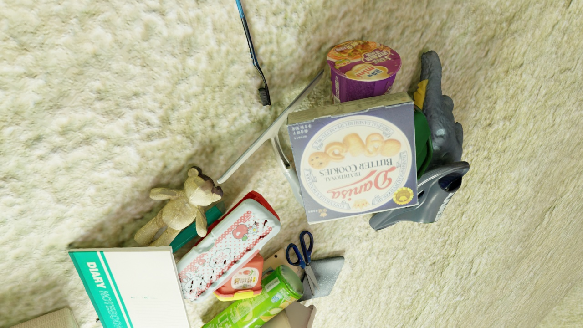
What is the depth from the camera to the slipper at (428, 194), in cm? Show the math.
Edge pixels: (376, 230), (461, 161)
Physical span parallel to the image plane ≈ 22.2 cm
Span in pixels = √((461 - 376)² + (230 - 161)²) = 109 px
Focal length ≈ 420 px
Depth = focal length × physical span / span in pixels = 420 × 22.2 / 109 = 85.5 cm
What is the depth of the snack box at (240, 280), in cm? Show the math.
Edge pixels: (216, 298), (263, 257)
Physical span parallel to the image plane ≈ 11.0 cm
Span in pixels = √((263 - 216)² + (298 - 257)²) = 62 px
Depth = focal length × physical span / span in pixels = 420 × 11.0 / 62 = 74.5 cm
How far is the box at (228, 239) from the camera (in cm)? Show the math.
Edge pixels: (182, 290), (272, 207)
Physical span parallel to the image plane ≈ 19.3 cm
Span in pixels = √((272 - 182)² + (290 - 207)²) = 122 px
Depth = focal length × physical span / span in pixels = 420 × 19.3 / 122 = 66.4 cm
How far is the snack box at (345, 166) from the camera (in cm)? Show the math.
Edge pixels: (295, 166), (415, 145)
Physical span parallel to the image plane ≈ 18.7 cm
Span in pixels = √((415 - 295)² + (166 - 145)²) = 122 px
Depth = focal length × physical span / span in pixels = 420 × 18.7 / 122 = 64.4 cm
